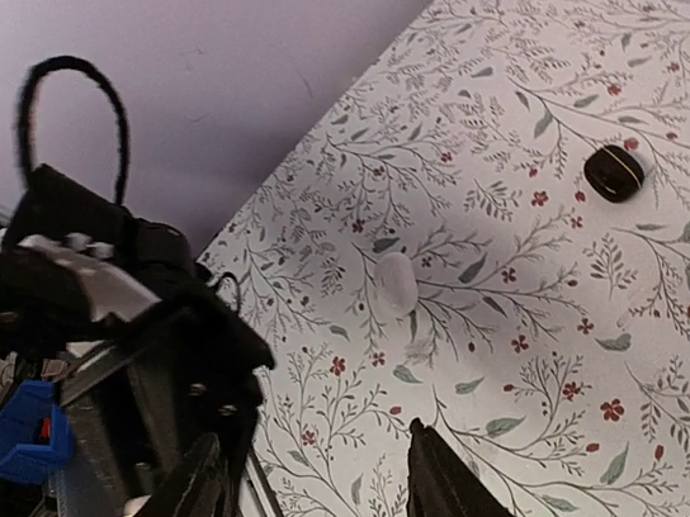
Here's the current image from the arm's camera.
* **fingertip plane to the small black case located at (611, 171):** 22.4 cm
